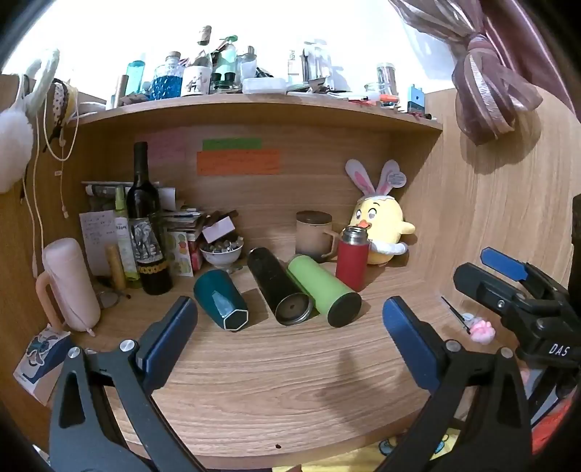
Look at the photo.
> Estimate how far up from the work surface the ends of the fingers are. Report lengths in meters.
About 0.173 m
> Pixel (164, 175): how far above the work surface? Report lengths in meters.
About 0.222 m
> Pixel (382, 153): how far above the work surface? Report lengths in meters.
About 0.294 m
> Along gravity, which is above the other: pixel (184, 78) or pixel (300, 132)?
Pixel (184, 78)
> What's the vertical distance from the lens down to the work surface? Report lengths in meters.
About 0.250 m
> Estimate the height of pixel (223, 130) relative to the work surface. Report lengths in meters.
About 0.327 m
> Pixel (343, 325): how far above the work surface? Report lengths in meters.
About 0.000 m
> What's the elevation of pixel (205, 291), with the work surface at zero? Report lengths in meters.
About 0.056 m
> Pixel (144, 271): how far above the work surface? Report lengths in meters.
About 0.059 m
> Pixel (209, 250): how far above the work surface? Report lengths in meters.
About 0.053 m
